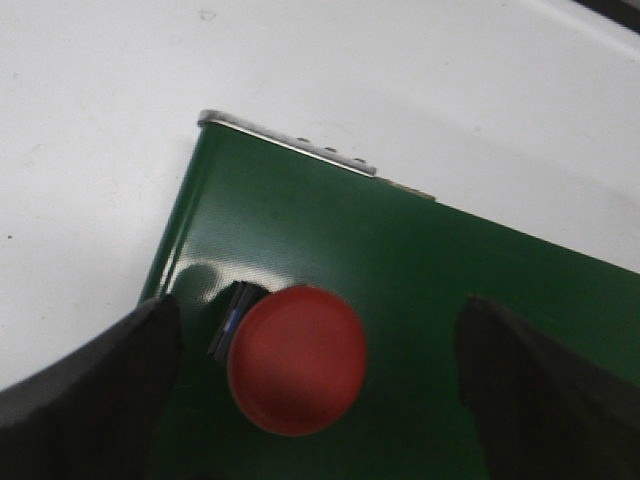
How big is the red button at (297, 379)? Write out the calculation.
Actual span: about 4.1 cm
Endpoints: (297, 286), (297, 435)
Span in pixels = 435 - 286 = 149 px
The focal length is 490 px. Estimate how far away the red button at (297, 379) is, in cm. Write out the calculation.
Depth = focal length * actual span / span in pixels = 490 * 4.1 / 149 = 13.5 cm
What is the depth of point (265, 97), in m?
0.28
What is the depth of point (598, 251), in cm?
32.7
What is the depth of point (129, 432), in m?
0.09
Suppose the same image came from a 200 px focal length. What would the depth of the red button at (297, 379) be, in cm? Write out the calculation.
Depth = focal length * actual span / span in pixels = 200 * 4.1 / 149 = 5.5 cm
